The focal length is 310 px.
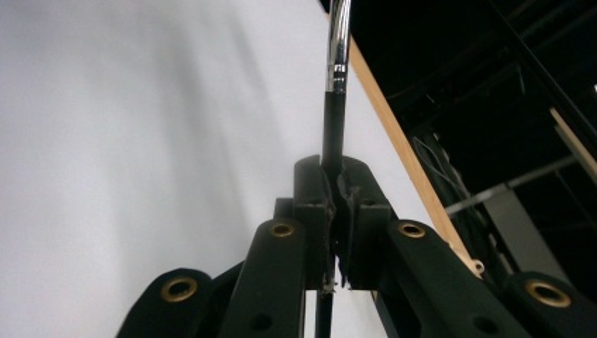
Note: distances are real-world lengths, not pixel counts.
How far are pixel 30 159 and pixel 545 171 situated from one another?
175.2 centimetres

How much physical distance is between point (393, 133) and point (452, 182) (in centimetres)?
177.3

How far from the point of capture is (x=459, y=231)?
1824 millimetres

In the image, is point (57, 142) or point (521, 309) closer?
point (521, 309)

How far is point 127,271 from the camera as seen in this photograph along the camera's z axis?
0.20m

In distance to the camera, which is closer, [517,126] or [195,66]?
[195,66]

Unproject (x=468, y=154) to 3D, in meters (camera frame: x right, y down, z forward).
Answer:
(1.166, -0.099, 2.086)

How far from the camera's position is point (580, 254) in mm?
1519

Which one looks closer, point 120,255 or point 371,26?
point 120,255

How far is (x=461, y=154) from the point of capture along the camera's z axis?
2.12 metres

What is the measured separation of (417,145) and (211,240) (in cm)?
202.4

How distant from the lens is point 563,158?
4.408 feet

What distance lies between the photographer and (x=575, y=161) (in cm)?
131.5

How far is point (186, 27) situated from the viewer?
0.34 metres

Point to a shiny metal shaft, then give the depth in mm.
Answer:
(338,48), 89 mm

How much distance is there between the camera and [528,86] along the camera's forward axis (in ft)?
4.47

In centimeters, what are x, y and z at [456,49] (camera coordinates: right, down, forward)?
(68.9, -51.4, 131.7)

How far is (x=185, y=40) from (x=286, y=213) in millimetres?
310
